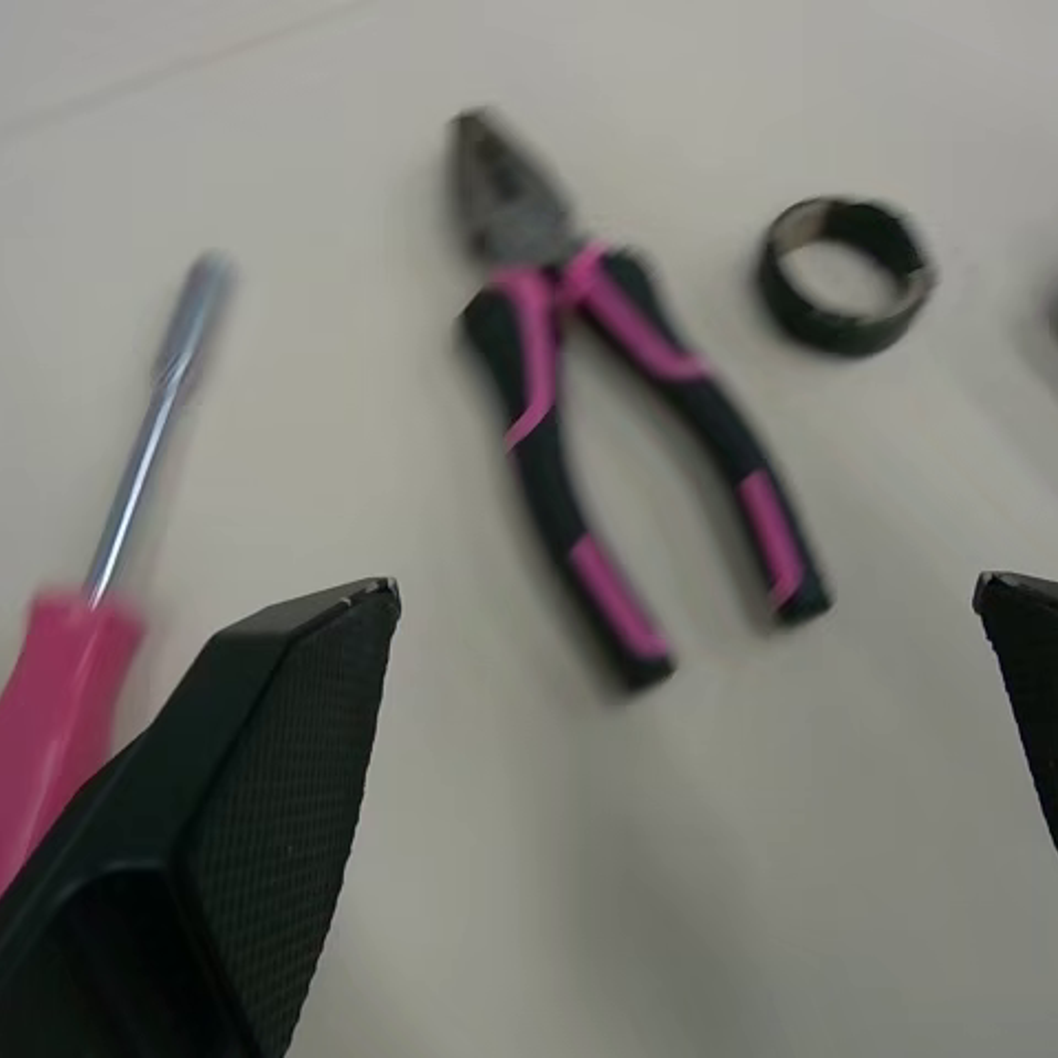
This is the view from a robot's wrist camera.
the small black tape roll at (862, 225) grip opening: 4 centimeters
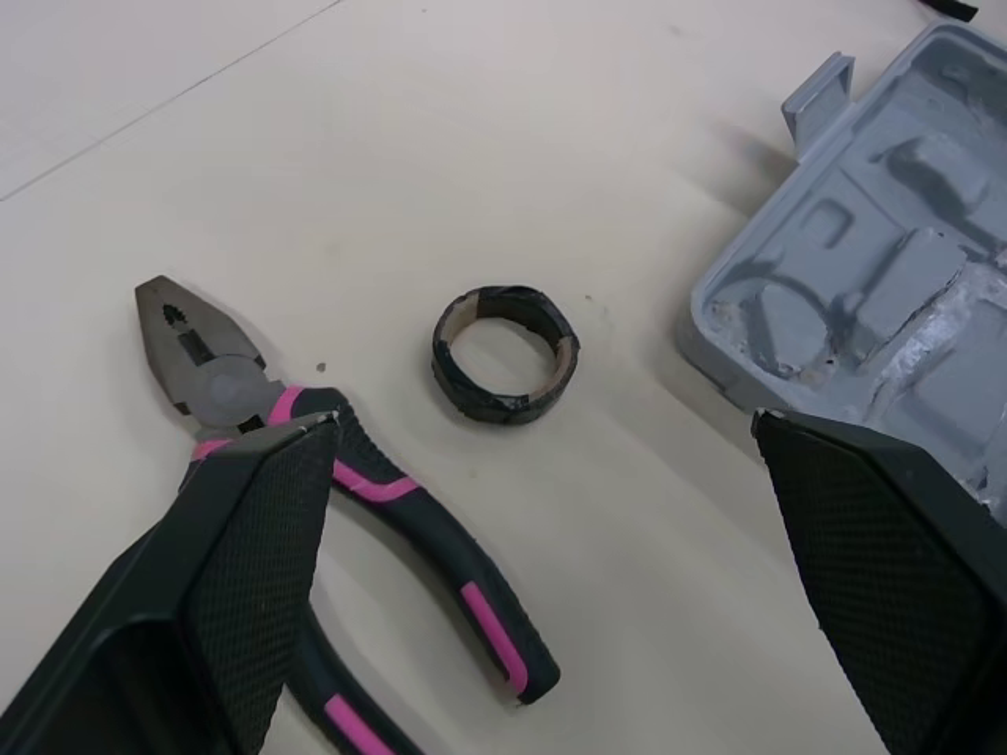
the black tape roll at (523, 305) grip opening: 4 centimeters
